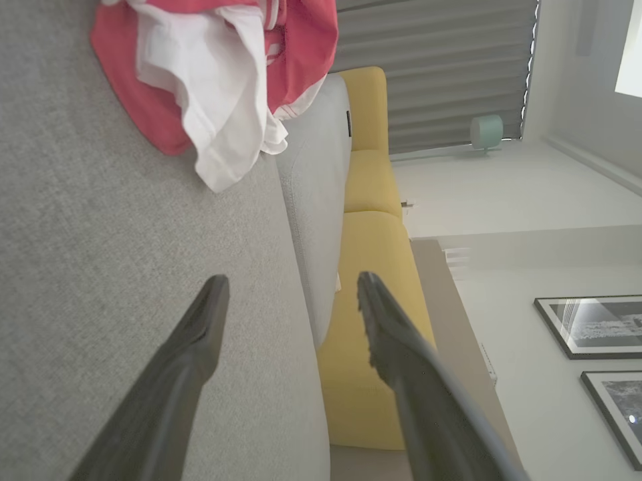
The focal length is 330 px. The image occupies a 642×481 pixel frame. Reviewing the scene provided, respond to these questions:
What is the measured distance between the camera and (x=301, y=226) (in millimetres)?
715

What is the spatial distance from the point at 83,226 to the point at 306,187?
2.035ft

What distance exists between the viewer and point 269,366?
0.300 m

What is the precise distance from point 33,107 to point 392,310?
137 millimetres

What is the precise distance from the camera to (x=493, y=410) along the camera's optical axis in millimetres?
1091

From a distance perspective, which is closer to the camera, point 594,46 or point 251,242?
point 251,242

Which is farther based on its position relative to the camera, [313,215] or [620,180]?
[620,180]

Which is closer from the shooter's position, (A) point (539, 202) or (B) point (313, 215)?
(B) point (313, 215)

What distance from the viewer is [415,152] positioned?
12.635ft

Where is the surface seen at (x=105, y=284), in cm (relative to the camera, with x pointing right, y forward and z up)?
(-9.2, 13.0, -1.9)

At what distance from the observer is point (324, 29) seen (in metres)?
0.265

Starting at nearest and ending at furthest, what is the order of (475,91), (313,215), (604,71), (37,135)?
(37,135), (313,215), (604,71), (475,91)

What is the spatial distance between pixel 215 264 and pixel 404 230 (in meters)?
1.623

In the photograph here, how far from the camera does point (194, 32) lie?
146 millimetres

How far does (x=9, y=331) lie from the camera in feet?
0.306

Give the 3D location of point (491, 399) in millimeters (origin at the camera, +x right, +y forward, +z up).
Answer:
(582, 1132, -545)

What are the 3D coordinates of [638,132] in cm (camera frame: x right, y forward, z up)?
(237.4, 255.8, 80.8)

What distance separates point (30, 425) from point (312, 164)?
0.765 meters

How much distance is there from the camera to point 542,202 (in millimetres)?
2384

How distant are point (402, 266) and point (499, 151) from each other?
276.9 centimetres

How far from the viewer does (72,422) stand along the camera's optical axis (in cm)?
11.2

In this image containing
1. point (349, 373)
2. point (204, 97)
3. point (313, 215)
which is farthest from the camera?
point (349, 373)

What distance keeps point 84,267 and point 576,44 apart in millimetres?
4270
